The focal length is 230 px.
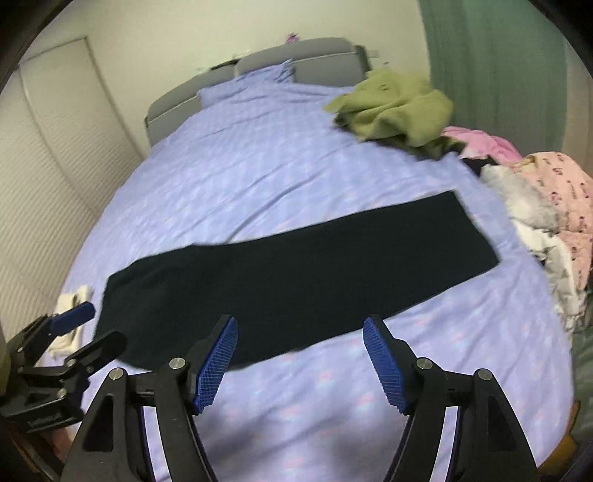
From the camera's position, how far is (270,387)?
0.286m

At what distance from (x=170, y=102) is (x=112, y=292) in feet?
5.606

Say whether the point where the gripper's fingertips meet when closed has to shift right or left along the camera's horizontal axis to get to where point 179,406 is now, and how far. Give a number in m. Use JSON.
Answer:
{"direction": "left", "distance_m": 0.038}

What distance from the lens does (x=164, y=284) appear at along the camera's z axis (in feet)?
1.382

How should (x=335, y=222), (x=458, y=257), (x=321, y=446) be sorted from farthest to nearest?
(x=335, y=222) → (x=458, y=257) → (x=321, y=446)

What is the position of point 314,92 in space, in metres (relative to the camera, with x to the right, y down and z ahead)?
(0.089, -0.933, 1.070)

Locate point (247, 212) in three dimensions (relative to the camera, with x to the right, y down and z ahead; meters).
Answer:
(-0.123, -0.098, 0.524)

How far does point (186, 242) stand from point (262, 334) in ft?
1.061

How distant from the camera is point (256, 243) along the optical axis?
1.485 ft

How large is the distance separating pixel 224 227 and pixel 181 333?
10.31 inches

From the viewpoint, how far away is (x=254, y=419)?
258 millimetres

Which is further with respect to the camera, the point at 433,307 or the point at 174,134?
the point at 174,134

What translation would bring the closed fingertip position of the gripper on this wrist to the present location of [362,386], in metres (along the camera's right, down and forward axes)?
(0.083, 0.140, 0.130)

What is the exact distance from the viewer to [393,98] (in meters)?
0.576

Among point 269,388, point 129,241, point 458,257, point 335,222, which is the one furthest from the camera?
point 129,241

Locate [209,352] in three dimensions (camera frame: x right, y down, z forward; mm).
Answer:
(-36, 39, 80)

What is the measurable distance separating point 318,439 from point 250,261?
1.077 feet

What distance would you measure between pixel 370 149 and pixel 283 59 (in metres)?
1.265

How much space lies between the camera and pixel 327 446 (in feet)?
0.708

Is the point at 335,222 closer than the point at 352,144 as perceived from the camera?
Yes

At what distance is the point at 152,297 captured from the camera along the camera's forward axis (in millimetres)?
410

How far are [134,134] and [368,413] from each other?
276.2 centimetres

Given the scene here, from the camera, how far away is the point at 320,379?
278 mm

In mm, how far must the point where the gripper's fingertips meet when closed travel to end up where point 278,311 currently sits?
234

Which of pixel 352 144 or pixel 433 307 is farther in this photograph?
pixel 352 144

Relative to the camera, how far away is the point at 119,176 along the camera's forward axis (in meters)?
1.589

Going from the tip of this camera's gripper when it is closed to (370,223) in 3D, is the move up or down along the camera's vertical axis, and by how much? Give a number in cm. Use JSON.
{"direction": "up", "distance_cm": 9.5}
